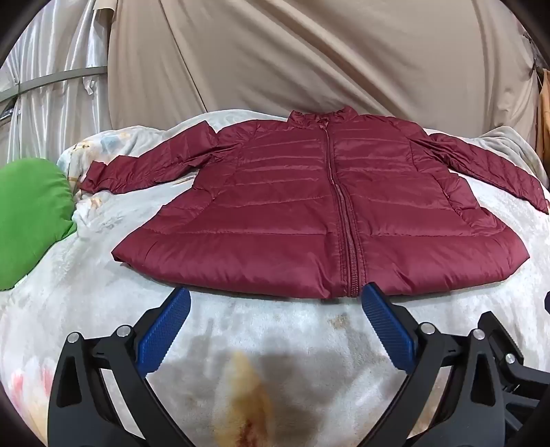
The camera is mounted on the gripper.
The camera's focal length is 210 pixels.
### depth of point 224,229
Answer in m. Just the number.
0.19

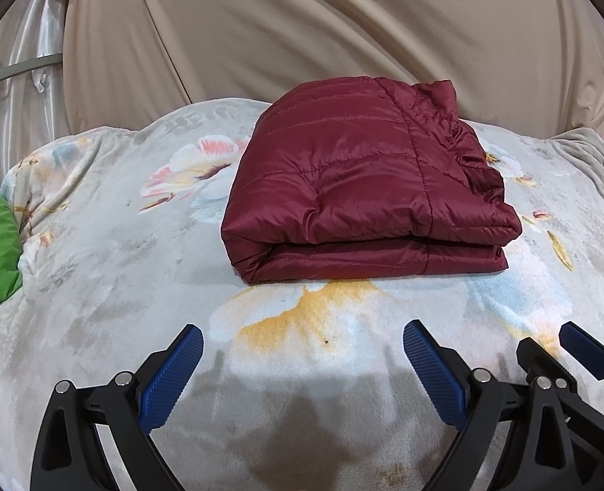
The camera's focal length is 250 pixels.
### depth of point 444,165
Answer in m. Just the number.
0.18

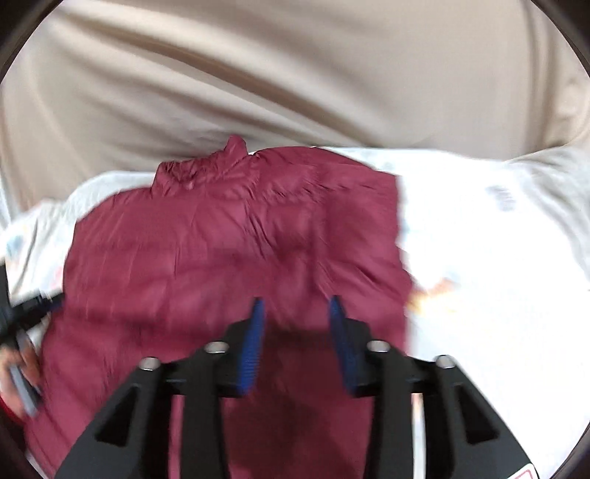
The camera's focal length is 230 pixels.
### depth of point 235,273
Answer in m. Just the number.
0.19

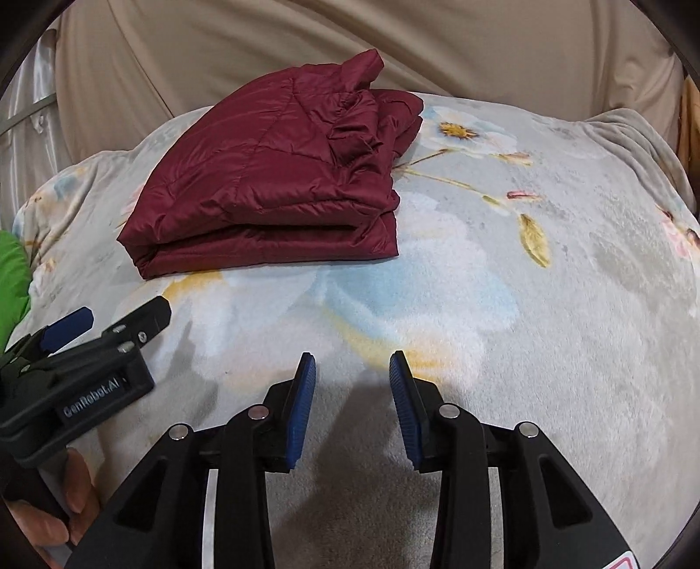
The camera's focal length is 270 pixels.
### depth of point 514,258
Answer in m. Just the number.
0.17

